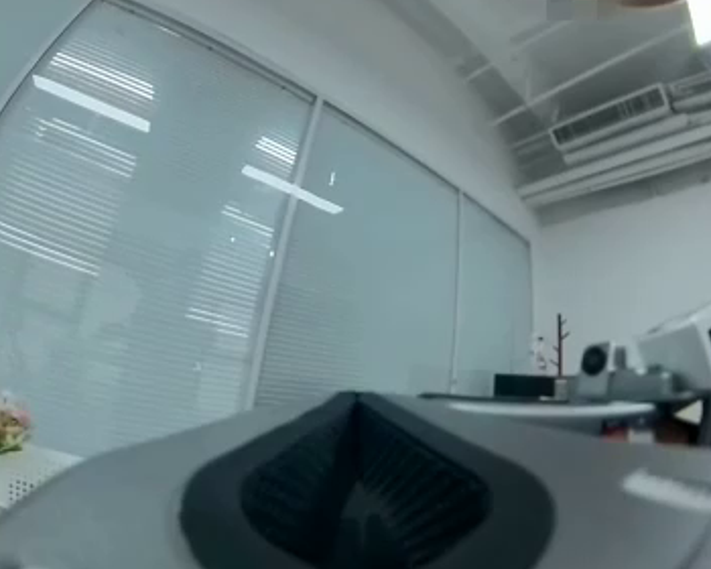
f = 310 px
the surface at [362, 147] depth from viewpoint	1.437m
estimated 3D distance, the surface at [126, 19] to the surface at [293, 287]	1.319m
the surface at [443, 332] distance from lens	1.655m
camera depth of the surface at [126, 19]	0.764m
